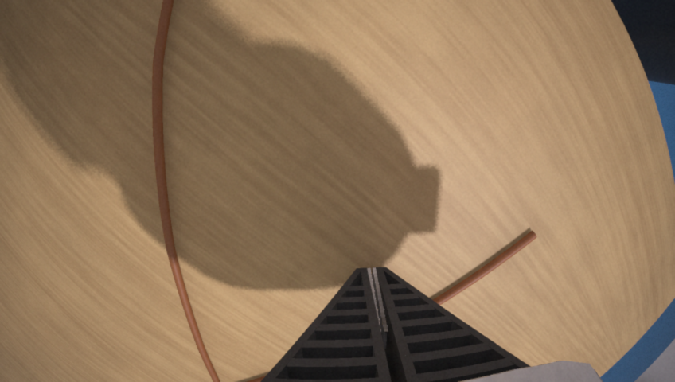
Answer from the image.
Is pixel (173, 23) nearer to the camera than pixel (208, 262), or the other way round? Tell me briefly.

That would be pixel (173, 23).

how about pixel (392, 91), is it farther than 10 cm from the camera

no

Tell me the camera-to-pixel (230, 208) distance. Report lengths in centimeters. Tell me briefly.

Looks like 8.8 cm.

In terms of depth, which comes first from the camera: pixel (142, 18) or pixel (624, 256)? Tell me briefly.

Closer: pixel (142, 18)

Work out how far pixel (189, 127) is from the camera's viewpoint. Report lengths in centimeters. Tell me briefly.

Close to 8.0 cm.

